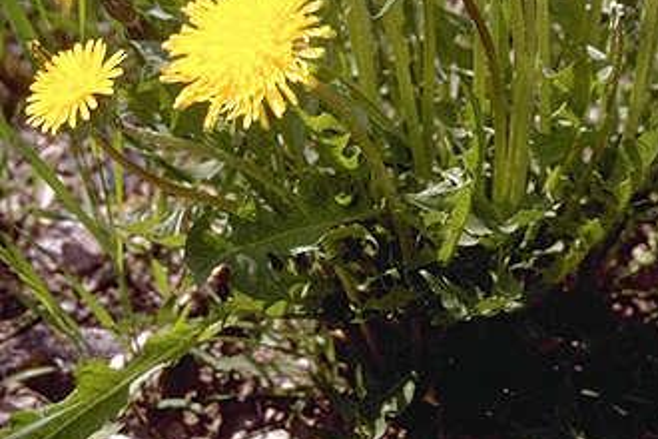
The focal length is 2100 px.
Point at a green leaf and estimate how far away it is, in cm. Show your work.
Pixel: (260, 244)
Endpoints: (188, 264), (371, 212)
Size in the image = √((371 − 188)² + (264 − 212)²) = 190 px
True size ≈ 4.7 cm
Distance = focal length × true size ÷ size in the image = 2100 × 4.7 ÷ 190 = 51.9 cm
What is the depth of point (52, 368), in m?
0.601
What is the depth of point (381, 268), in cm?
56.6
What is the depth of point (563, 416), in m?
0.552
